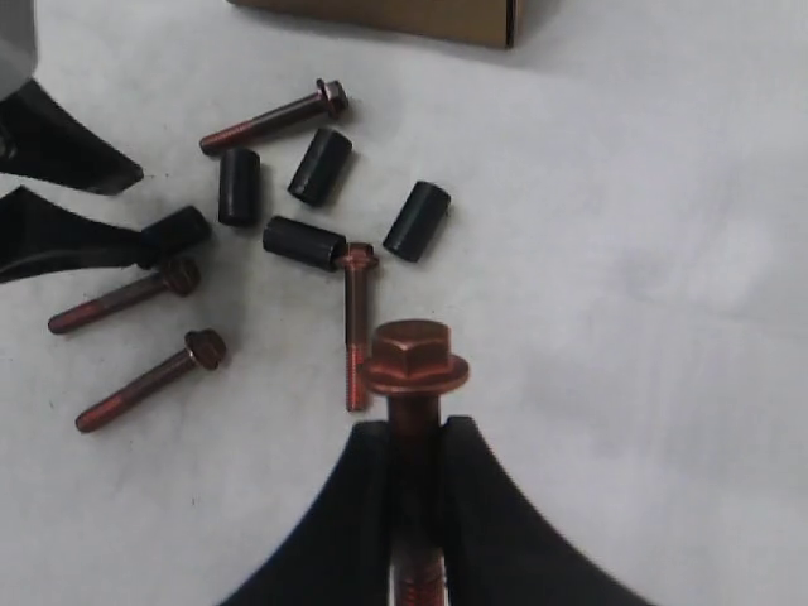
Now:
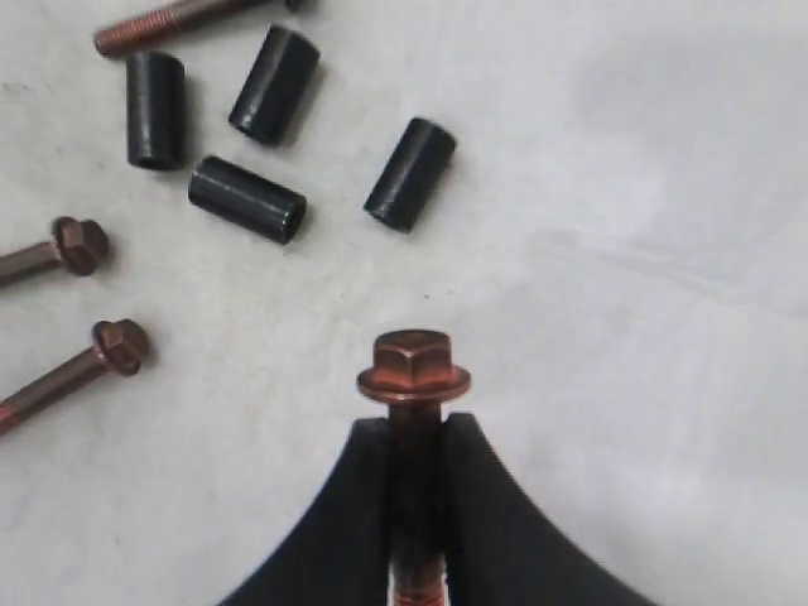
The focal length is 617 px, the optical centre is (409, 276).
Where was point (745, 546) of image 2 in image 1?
[743, 571]
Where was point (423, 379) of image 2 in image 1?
moved
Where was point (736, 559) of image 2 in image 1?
[735, 584]
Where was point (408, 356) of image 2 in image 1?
moved
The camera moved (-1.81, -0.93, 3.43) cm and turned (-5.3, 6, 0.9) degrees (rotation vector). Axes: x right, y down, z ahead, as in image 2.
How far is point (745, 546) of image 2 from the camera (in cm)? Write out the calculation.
Same point in image 1: (743, 571)
Lens distortion: small
With the camera's turn undone = (743, 571) rotated by (5.3, -6, -0.9) degrees = (657, 487)
Shift in x = 657 - 745 = -88 px
Pixels from centre = 657 - 409 = 248 px
Depth = (focal length * move right - pixels from centre * move ahead) / shift = (617 * (-1.81) - 248 * 3.43) / (-88) = (-1116.77 - 850.64) / (-88) = -1967.41 / (-88) = 22.4 cm
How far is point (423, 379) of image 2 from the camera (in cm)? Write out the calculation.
Same point in image 1: it moved, so can't triangulate
Depth by eye ~ 10.2 cm
